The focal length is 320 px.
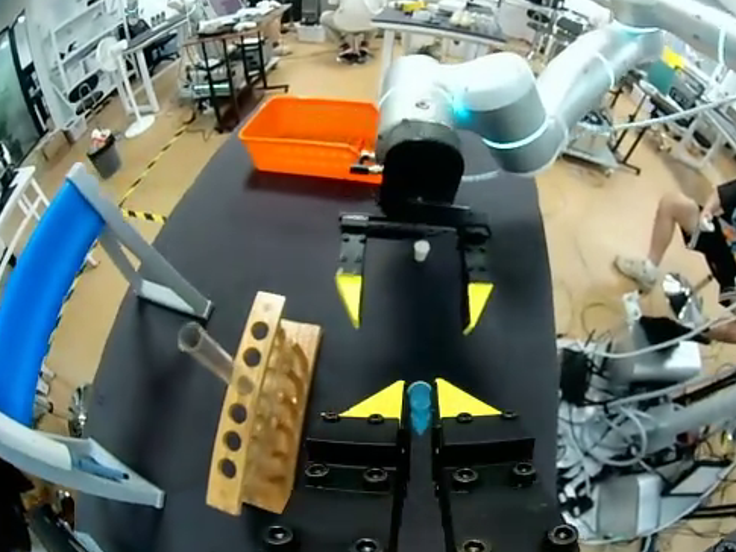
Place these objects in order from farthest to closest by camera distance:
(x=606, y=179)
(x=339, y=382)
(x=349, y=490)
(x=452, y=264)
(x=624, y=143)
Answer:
(x=624, y=143) → (x=606, y=179) → (x=452, y=264) → (x=339, y=382) → (x=349, y=490)

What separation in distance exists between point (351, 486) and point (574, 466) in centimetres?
118.2

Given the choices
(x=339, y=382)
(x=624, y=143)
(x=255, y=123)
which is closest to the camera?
(x=339, y=382)

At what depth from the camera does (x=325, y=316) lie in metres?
0.432

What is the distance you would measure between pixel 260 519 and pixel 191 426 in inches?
5.73

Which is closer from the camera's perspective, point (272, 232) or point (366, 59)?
point (272, 232)

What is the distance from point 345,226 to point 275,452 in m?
0.247

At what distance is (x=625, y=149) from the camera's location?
6.420ft

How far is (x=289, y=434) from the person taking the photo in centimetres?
33.6

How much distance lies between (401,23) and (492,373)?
1.639 m

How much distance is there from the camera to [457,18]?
1.228 metres

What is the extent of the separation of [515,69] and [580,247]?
1483 millimetres

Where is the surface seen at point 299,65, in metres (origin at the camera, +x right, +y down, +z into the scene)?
(-0.726, -1.961, 2.546)

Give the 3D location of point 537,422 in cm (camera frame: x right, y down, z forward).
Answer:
(21.2, 19.5, 34.5)

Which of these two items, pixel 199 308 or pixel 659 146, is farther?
pixel 659 146

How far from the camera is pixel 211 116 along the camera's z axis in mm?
2104

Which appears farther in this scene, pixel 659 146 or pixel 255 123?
pixel 659 146

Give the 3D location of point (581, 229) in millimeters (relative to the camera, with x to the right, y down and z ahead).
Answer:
(1181, -254, 1497)

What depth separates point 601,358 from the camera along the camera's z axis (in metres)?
0.941

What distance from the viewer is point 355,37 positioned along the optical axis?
2.457 m

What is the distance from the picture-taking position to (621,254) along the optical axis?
4.638 ft

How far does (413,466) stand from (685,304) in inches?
77.64

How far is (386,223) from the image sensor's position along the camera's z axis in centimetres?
28.4
